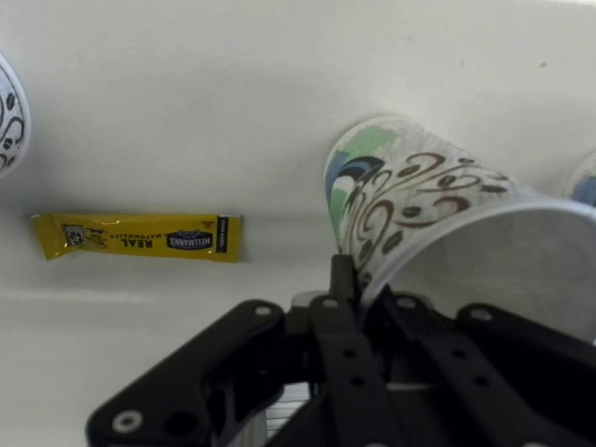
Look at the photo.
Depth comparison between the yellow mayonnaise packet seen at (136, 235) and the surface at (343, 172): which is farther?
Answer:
yellow mayonnaise packet seen at (136, 235)
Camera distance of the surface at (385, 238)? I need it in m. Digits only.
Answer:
0.148
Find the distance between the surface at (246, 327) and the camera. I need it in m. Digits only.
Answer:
0.114
